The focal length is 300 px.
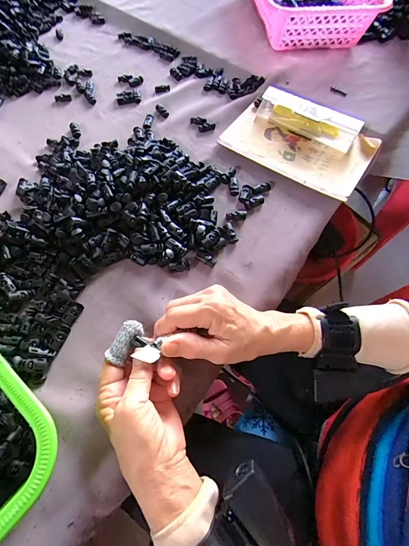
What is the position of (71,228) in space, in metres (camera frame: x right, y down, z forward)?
(-0.160, -0.053, 0.350)

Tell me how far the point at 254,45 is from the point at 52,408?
67.9 centimetres

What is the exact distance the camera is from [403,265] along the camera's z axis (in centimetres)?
110.4

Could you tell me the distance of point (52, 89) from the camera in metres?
0.501

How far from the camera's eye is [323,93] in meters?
0.534

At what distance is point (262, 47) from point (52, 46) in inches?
16.17

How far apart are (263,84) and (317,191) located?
0.238 metres

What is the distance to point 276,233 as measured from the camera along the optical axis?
40.8cm

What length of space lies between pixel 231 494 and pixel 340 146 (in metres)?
0.470

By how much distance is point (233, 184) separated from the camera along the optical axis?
431mm

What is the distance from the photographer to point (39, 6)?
596 millimetres

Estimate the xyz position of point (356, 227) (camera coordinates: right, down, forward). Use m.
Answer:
(0.318, -0.098, 0.658)

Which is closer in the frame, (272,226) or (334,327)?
(334,327)

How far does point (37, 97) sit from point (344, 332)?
59.3 centimetres

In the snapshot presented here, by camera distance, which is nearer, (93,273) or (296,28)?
(93,273)

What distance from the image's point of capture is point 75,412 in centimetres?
29.3

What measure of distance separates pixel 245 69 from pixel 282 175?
249 mm

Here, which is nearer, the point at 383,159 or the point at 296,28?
the point at 296,28

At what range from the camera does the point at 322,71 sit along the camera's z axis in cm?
55.1

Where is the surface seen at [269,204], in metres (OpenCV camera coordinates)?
(0.090, -0.097, 0.428)

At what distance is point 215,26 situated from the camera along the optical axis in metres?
0.589

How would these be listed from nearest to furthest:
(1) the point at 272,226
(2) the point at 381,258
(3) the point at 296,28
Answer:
(1) the point at 272,226
(3) the point at 296,28
(2) the point at 381,258

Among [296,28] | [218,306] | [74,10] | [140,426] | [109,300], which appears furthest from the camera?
[74,10]
